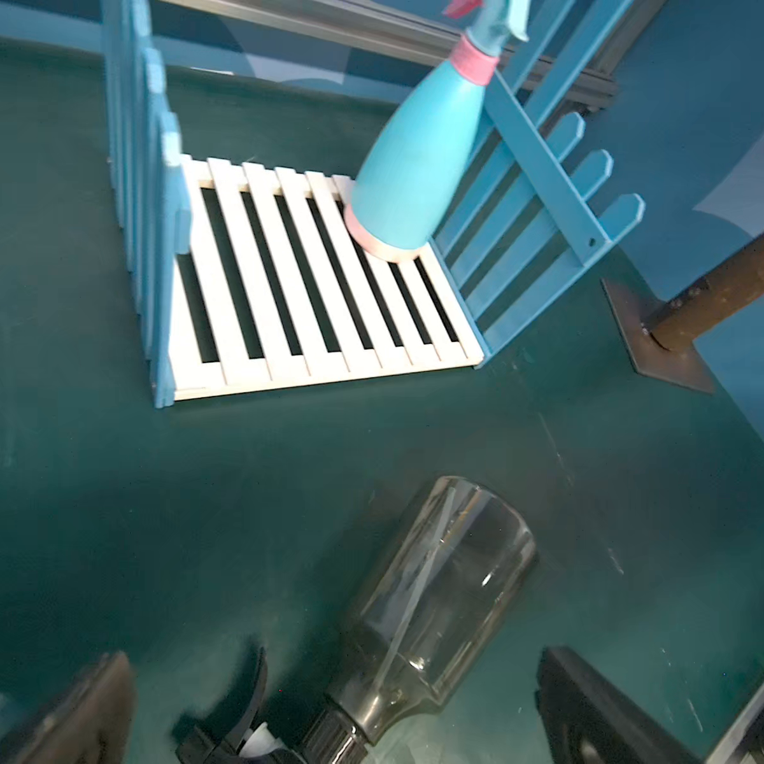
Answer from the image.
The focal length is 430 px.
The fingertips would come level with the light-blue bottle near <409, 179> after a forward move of 314 mm.
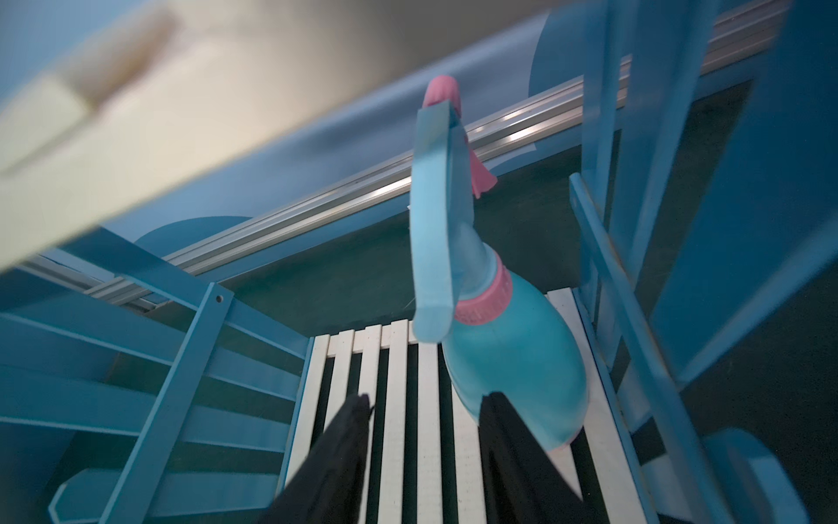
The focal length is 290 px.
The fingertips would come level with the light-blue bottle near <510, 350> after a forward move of 40 mm.
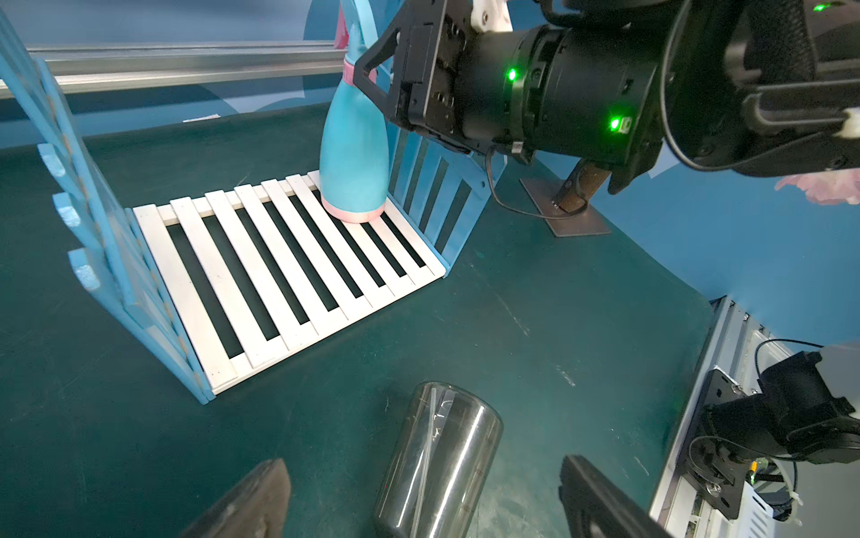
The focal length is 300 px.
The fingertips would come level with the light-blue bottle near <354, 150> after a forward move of 277 mm.
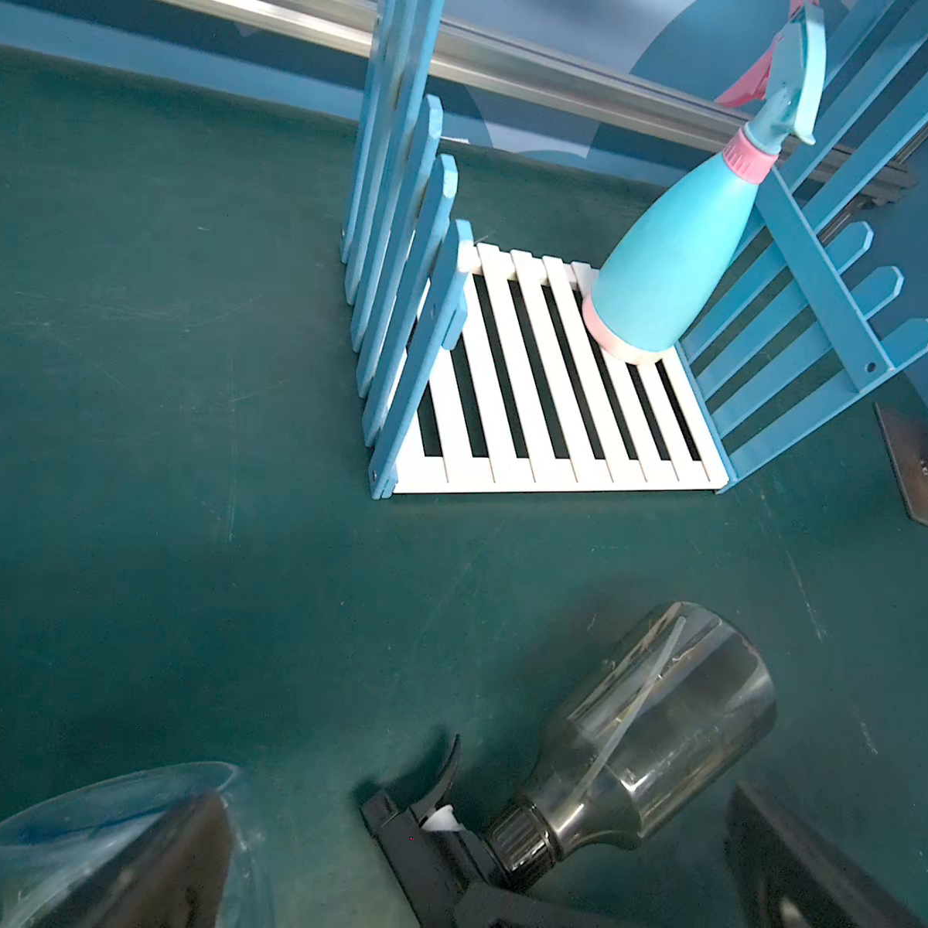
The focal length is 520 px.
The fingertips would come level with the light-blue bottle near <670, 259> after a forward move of 330 mm.
